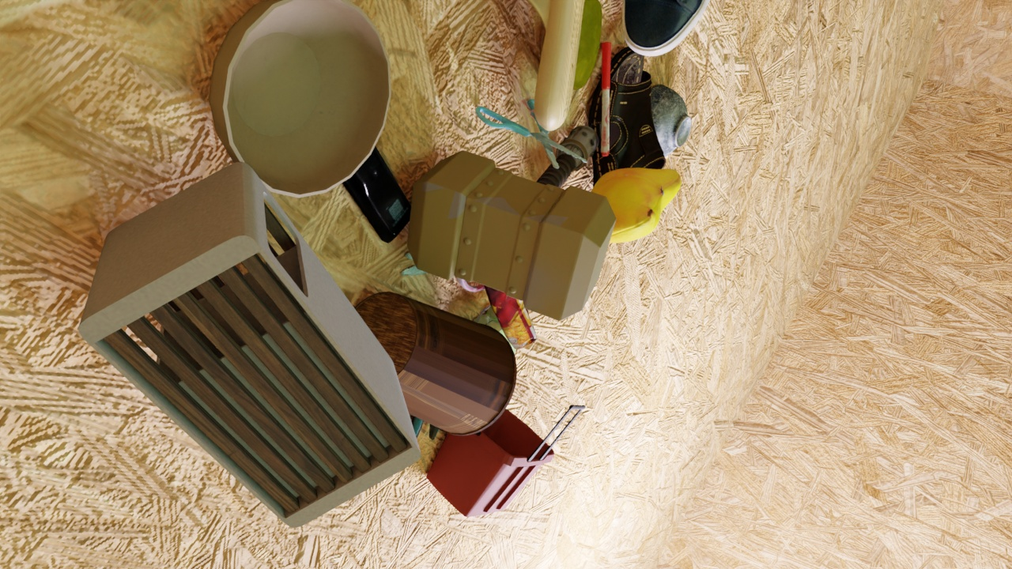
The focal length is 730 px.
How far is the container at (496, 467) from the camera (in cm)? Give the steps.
Edges: (571, 405), (469, 516)
Actual size across the line of sight ≈ 20.7 cm
Size in pixels = √((571 − 469)² + (516 − 405)²) = 151 px
Depth = focal length × actual size / size in pixels = 730 × 20.7 / 151 = 100.1 cm
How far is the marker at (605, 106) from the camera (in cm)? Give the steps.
Edges: (606, 41), (605, 156)
Actual size across the line of sight ≈ 14.6 cm
Size in pixels = √((606 − 605)² + (156 − 41)²) = 115 px
Depth = focal length × actual size / size in pixels = 730 × 14.6 / 115 = 92.7 cm
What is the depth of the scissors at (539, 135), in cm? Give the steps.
Edges: (476, 108), (586, 160)
Actual size across the line of sight ≈ 13.3 cm
Size in pixels = √((586 − 476)² + (160 − 108)²) = 122 px
Depth = focal length × actual size / size in pixels = 730 × 13.3 / 122 = 79.6 cm
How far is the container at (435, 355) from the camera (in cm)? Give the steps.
Edges: (355, 307), (515, 364)
Actual size across the line of sight ≈ 18.2 cm
Size in pixels = √((515 − 355)² + (364 − 307)²) = 170 px
Depth = focal length × actual size / size in pixels = 730 × 18.2 / 170 = 78.2 cm
